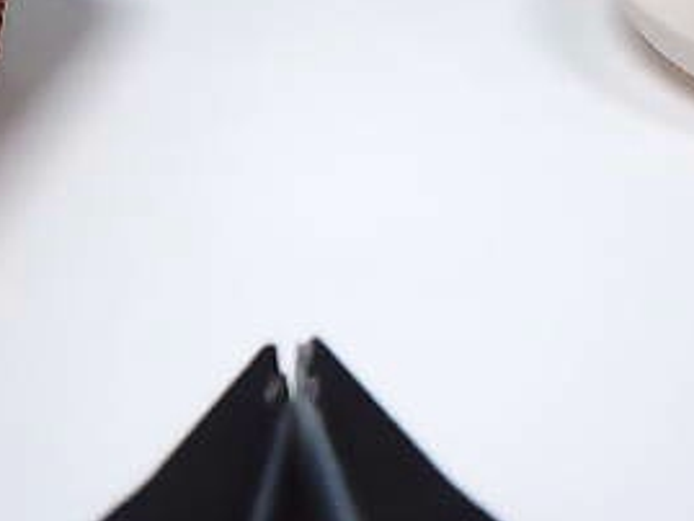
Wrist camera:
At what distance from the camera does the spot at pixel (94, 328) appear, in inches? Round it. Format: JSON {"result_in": 12}
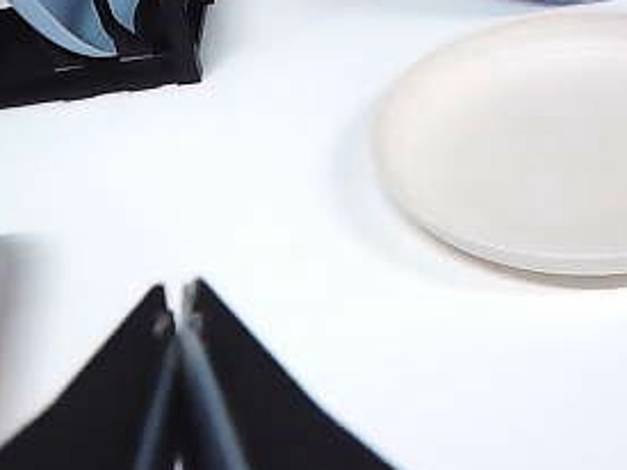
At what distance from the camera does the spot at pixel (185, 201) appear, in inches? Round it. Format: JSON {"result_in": 22}
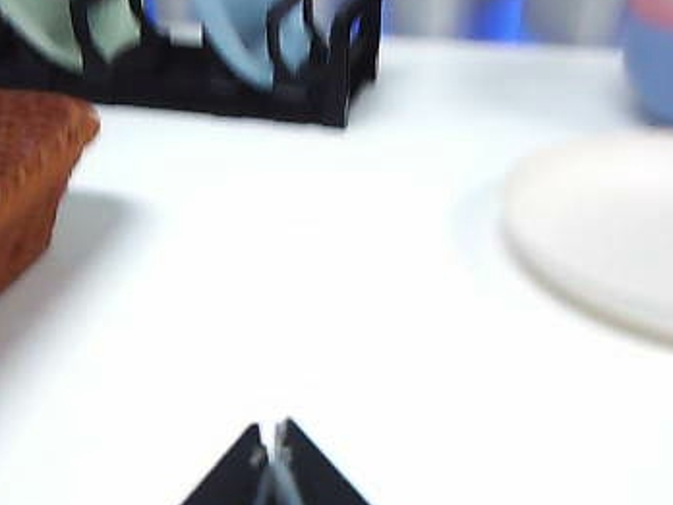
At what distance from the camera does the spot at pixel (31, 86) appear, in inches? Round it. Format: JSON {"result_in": 24}
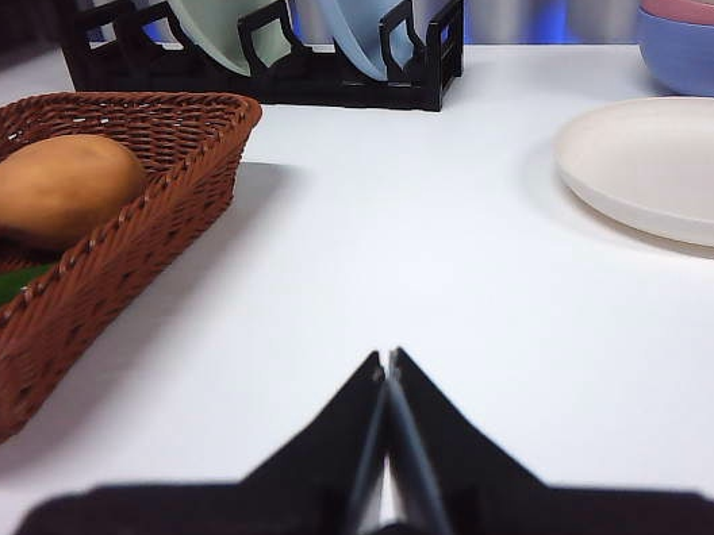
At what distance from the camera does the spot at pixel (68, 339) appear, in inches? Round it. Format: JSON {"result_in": 11}
